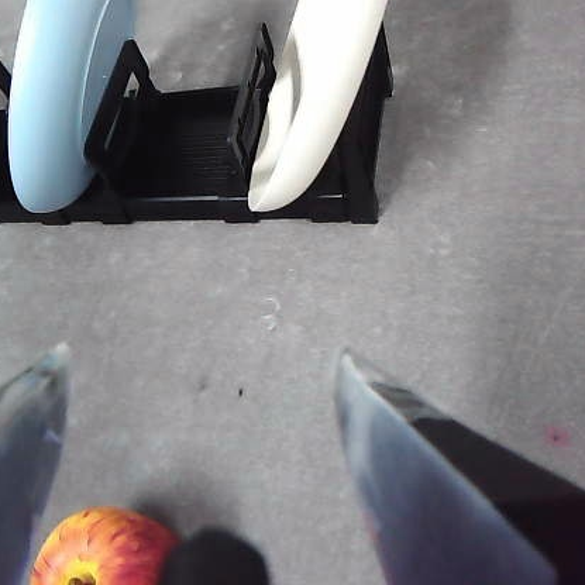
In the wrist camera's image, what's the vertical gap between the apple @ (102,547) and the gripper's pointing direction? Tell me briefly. Target offset 15.7 cm down.
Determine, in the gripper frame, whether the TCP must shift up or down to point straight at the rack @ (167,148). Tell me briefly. You'd move down.
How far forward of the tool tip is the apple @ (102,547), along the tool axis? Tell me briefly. I'd say 10.1 cm.
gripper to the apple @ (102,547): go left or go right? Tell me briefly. left
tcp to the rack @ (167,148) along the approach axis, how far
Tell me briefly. 37.2 cm forward.
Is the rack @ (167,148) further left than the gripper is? yes
